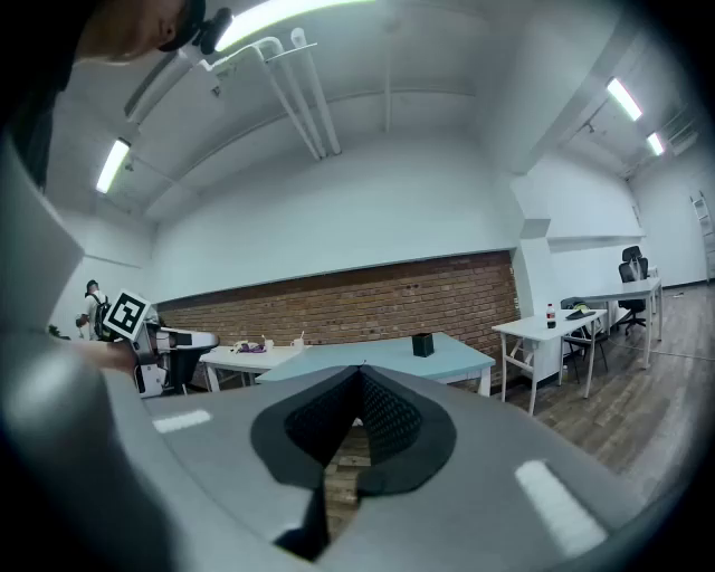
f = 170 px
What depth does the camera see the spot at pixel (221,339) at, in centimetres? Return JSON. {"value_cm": 167}
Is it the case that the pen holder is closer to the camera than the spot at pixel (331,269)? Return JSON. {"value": true}
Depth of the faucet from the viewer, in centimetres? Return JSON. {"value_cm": null}
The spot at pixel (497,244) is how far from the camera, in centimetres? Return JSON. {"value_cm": 126}
